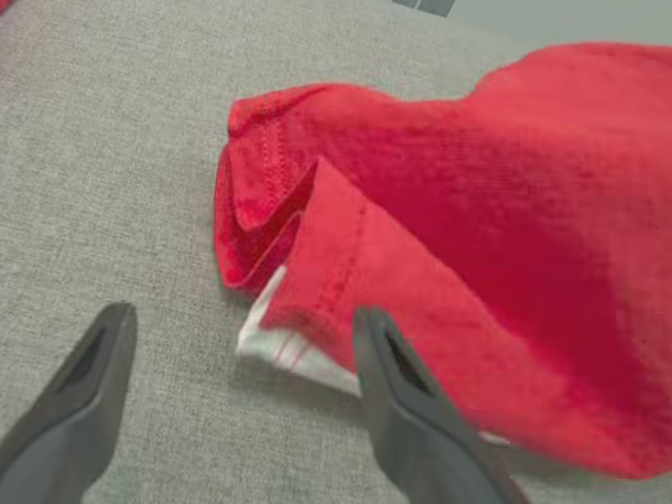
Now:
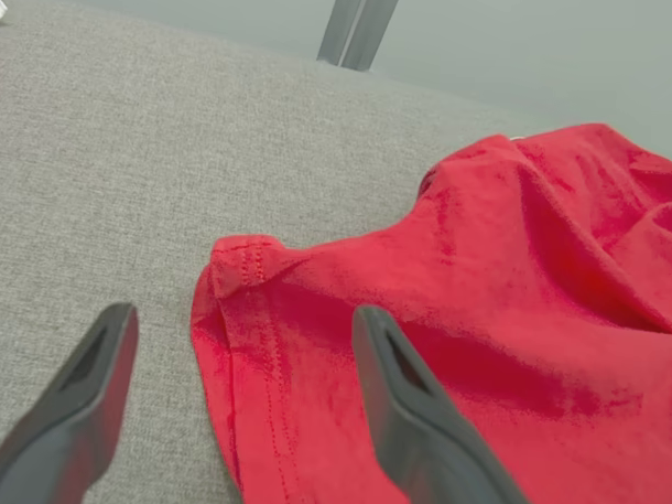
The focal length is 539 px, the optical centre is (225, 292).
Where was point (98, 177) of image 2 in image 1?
[190, 107]
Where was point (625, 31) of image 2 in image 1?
out of view
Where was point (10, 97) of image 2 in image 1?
[98, 24]
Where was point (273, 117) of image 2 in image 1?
[364, 57]
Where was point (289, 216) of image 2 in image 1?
hidden
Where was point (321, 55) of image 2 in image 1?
out of view
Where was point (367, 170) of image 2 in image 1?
hidden
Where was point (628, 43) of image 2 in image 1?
out of view
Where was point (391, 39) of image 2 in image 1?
out of view
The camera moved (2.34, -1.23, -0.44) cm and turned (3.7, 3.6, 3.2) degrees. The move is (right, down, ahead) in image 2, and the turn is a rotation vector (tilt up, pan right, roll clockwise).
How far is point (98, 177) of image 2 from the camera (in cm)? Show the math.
Same point in image 1: (190, 107)
Lens distortion: small
Corrected for the turn = (190, 107) rotated by (-3.7, -3.6, -3.2) degrees = (148, 147)
Parallax in x = 148 - 98 = 50 px
Pixels from centre = 148 - 225 = -77 px
Depth = (focal length * move right - pixels from centre * move ahead) / parallax = (539 * 2.34 - (-77) * (-0.44)) / 50 = (1261.26 - 33.88) / 50 = 1227.38 / 50 = 24.5 cm
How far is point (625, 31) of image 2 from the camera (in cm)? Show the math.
Same point in image 1: out of view, so can't triangulate
Depth ~ 67.6 cm
